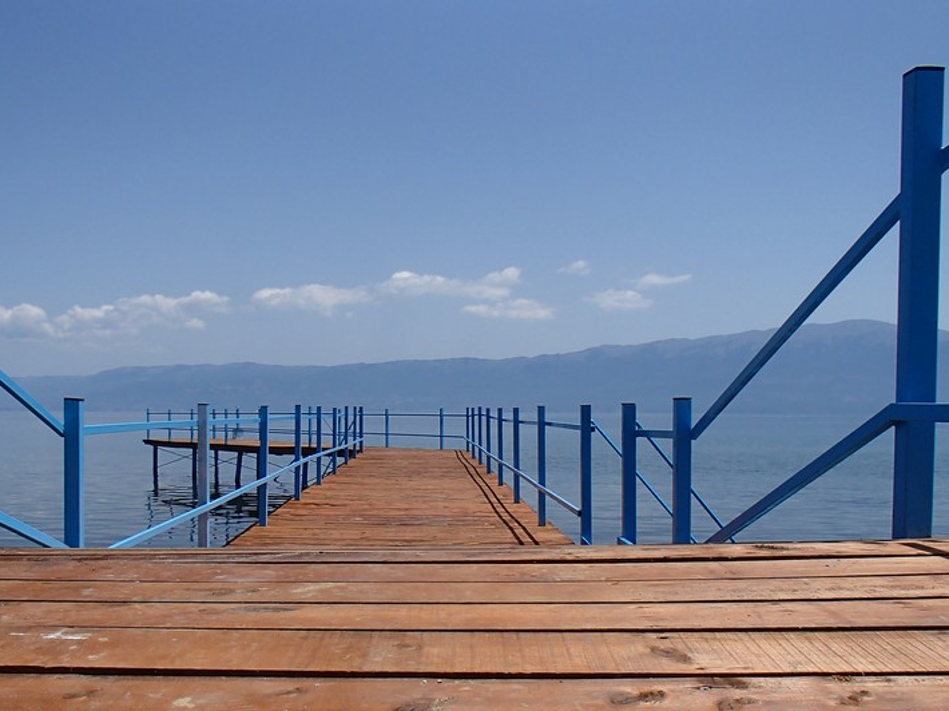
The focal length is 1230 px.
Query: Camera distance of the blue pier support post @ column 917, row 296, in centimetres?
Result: Roughly 262.4 centimetres
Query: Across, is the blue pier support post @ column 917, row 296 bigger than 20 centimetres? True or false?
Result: False
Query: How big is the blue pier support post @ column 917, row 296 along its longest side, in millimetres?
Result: Roughly 1000 millimetres
